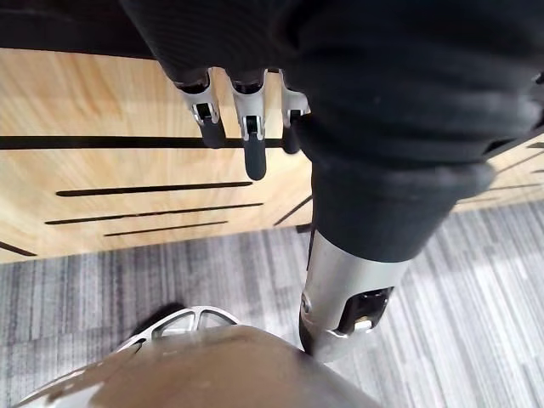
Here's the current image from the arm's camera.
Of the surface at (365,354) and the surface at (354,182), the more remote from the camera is the surface at (365,354).
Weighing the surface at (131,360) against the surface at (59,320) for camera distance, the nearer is the surface at (131,360).
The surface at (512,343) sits 874 mm from the camera.
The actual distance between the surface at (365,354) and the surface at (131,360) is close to 753 mm.
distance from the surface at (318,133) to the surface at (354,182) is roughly 15 mm
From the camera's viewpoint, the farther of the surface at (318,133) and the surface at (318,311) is the surface at (318,311).
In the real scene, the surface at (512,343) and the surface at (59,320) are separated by 1319 mm, point to point.
